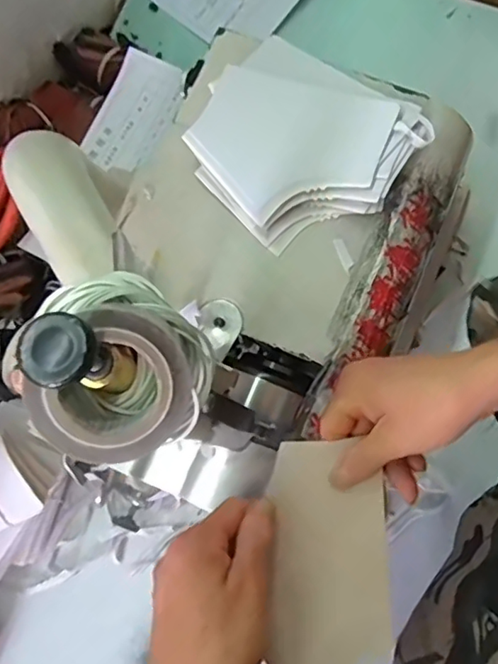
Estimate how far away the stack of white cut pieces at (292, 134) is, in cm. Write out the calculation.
Edge pixels: (209, 84), (381, 210)
Physical size ≈ 15.5 cm
Size in the image = √((381 − 209)² + (210 − 84)²) = 213 px
Focal length ≈ 570 px
Distance = focal length × physical size ÷ size in the image = 570 × 15.5 ÷ 213 = 41.5 cm
